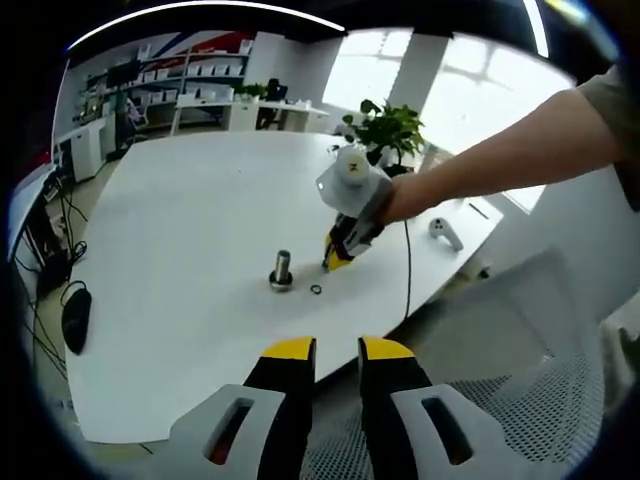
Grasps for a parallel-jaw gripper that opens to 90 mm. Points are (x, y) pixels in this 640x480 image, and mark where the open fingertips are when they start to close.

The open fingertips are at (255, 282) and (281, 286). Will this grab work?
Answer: No

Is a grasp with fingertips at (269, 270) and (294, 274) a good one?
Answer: Yes

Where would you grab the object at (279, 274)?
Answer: [[269, 270], [294, 271]]

